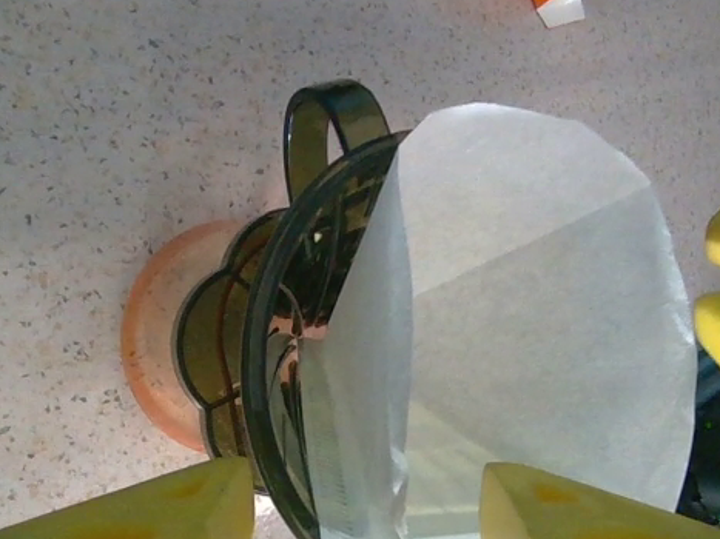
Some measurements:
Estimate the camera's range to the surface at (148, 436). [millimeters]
roughly 254 mm
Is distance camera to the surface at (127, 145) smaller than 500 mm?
yes
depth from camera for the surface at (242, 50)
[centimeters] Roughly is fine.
roughly 30 cm
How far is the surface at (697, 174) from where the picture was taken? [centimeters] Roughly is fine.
roughly 51 cm
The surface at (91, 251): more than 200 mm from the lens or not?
yes
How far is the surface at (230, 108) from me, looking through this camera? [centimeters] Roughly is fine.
roughly 29 cm
